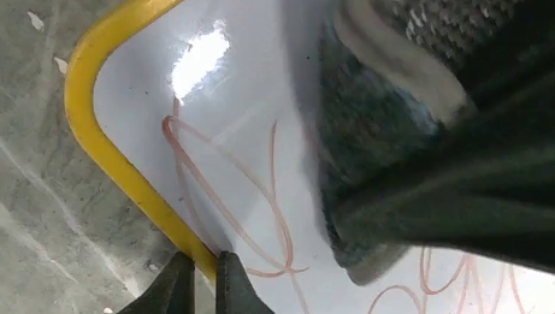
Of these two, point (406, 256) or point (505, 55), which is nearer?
point (505, 55)

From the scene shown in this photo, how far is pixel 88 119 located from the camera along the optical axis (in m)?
0.111

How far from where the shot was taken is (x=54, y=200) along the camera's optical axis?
0.123 metres

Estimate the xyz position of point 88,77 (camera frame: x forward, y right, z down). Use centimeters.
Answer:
(10.7, -4.0, -1.7)

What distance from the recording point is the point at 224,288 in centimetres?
11.1

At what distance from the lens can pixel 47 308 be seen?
0.456 ft

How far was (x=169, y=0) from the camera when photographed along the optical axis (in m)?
0.108

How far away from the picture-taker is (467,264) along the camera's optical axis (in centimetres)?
19.0

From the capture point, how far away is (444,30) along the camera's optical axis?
0.108 m

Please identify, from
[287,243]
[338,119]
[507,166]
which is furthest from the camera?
[287,243]

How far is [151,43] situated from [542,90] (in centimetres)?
7.4

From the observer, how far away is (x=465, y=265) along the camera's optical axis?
7.45 inches

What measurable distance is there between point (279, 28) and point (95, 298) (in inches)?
3.55

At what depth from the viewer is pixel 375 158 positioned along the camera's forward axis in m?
0.116

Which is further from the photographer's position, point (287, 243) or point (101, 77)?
point (287, 243)

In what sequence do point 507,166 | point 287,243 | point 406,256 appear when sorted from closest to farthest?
point 507,166 → point 287,243 → point 406,256

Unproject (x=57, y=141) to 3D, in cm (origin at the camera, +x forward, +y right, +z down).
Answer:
(11.6, -5.1, -0.4)

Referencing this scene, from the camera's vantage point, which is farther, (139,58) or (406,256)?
(406,256)

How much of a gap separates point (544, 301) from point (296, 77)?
0.161 meters

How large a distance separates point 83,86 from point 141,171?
0.085ft

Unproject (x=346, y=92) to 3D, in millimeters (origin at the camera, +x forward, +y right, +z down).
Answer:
(109, 14, -13)

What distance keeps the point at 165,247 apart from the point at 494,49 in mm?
94

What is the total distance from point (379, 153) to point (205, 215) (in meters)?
0.050
